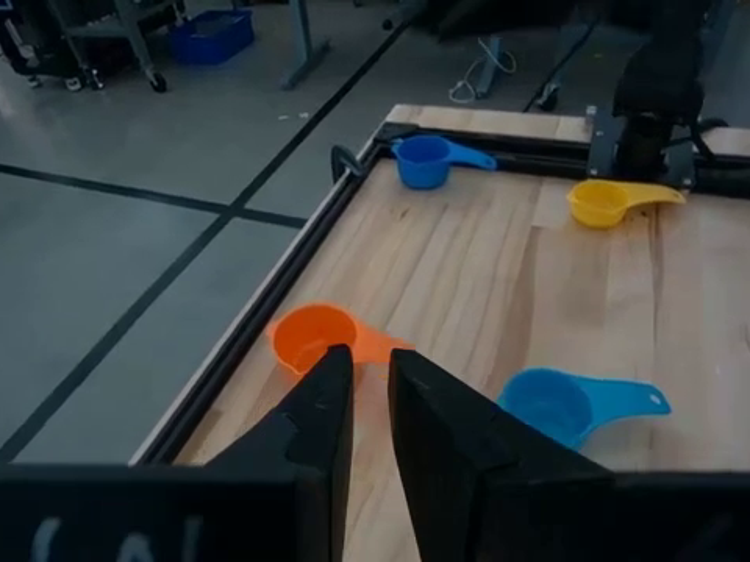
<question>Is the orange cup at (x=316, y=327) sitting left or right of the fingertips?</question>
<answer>Left</answer>
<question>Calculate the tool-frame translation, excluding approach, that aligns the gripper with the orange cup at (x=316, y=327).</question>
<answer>Left 0.027m, then down 0.160m</answer>
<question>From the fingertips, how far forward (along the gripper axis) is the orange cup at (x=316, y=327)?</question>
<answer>0.374m</answer>
